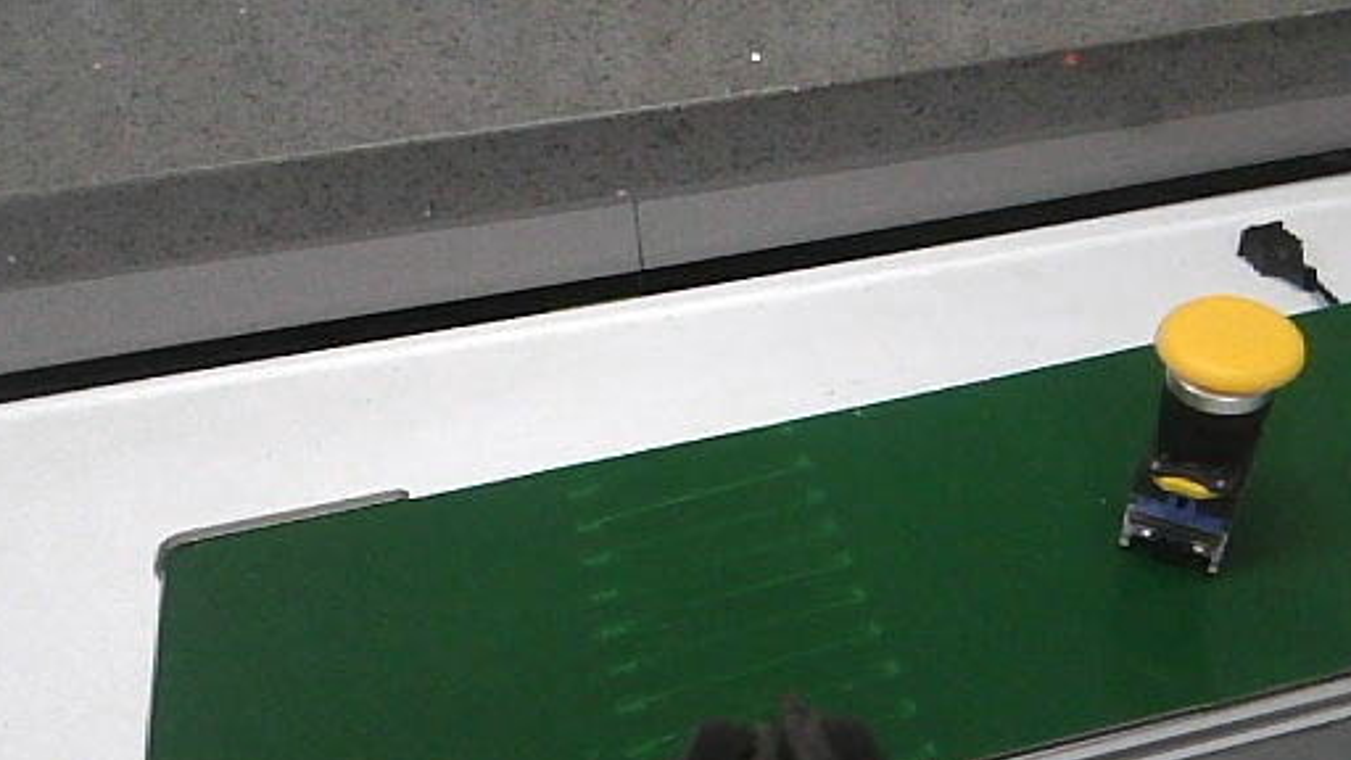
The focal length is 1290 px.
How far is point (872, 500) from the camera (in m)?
0.42
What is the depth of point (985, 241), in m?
0.64
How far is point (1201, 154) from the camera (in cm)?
64.6
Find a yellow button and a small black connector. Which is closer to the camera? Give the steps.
Yellow button: pixel (1228, 344), depth ≈ 34.5 cm
Small black connector: pixel (1275, 252), depth ≈ 59.9 cm
Comparison: 34.5 < 59.9
Closer: yellow button
